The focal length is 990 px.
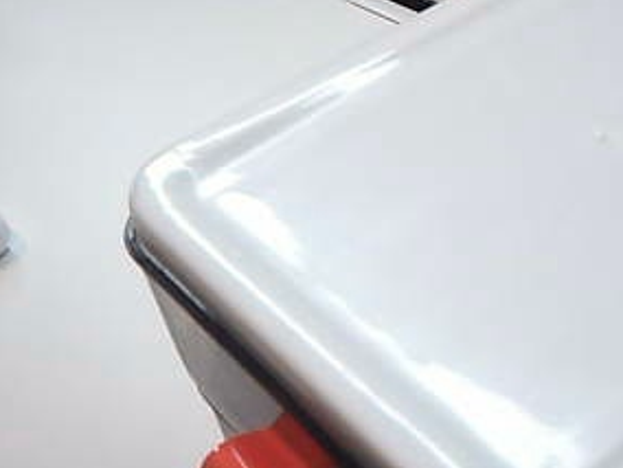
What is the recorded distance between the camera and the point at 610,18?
0.237 meters

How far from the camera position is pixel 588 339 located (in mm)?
164

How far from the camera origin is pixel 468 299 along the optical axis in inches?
6.91

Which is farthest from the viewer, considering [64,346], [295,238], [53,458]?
[64,346]

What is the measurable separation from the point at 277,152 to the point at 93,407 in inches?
7.91

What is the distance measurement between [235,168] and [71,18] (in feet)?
1.461

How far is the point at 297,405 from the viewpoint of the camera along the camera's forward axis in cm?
17.5

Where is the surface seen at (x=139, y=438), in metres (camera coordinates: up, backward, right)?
(-0.074, -0.370, -0.062)

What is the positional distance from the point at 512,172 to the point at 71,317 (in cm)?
26.9

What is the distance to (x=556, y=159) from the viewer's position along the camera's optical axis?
0.201m

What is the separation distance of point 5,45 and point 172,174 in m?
0.433

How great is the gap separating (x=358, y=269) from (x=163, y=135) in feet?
1.124

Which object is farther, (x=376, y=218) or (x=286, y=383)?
(x=376, y=218)

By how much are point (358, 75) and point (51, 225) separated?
27.4 centimetres

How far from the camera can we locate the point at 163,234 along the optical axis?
0.204 meters

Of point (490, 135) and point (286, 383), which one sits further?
point (490, 135)

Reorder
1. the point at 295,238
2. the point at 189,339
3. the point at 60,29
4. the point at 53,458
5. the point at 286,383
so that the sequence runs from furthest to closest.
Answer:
1. the point at 60,29
2. the point at 53,458
3. the point at 189,339
4. the point at 295,238
5. the point at 286,383

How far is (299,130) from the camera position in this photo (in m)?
0.223

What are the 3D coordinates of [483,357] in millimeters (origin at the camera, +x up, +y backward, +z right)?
(-21, -165, 29)

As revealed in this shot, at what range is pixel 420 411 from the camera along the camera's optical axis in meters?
0.159

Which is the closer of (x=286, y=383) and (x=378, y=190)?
(x=286, y=383)

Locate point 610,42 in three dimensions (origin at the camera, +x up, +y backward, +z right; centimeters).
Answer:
(4.5, -23.0, 7.0)

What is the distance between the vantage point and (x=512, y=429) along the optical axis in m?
0.154
